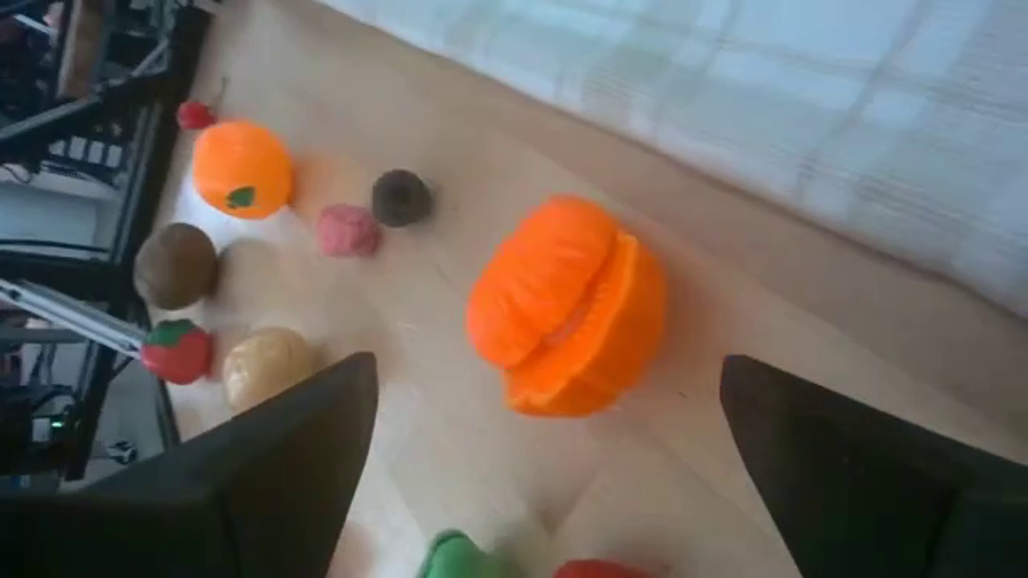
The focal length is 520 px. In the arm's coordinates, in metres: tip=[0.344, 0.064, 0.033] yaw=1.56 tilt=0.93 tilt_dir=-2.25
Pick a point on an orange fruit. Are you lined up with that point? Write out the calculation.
Orange fruit: at (241, 154)
Where the gripper would land if lowered vertically: (591, 372)
Gap right in the image ≈ -0.217 m
Gap up in the image ≈ 0.114 m
Image right, in the arm's axes = (cos(yaw), sin(yaw)) = (cos(1.56), sin(1.56)) = (0.011, 1.000)
Image up, in the arm's axes = (-sin(yaw), cos(yaw)) = (-1.000, 0.011)
Move = gap right × image right + gap up × image up = -0.217 × (0.011, 1.000) + 0.114 × (-1.000, 0.011) = (-0.116, -0.216) m
Goal = tip + move = (0.344, 0.064) + (-0.116, -0.216) = (0.228, -0.152) m
Distance to move = √((-0.116)² + (-0.216)²) = 0.245 m
Lined up (within 0.02 m)? 0.245 ≥ 0.02, so no
